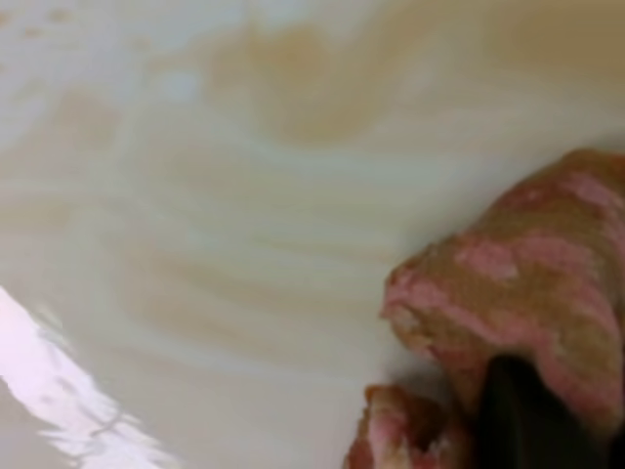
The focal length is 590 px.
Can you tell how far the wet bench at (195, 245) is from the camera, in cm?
From where the picture was taken, the wet bench at (195, 245) is about 12.8 cm away.
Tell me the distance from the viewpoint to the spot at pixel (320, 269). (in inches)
The estimated depth of the spot at pixel (320, 269) from the camera is 4.9 in.
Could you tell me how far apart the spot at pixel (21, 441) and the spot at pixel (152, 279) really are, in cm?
The spot at pixel (21, 441) and the spot at pixel (152, 279) are 5.5 cm apart.
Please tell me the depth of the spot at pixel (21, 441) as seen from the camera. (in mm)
The spot at pixel (21, 441) is at a depth of 146 mm.
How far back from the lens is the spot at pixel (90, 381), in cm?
The spot at pixel (90, 381) sits 14.0 cm from the camera.
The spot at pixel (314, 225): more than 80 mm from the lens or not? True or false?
True
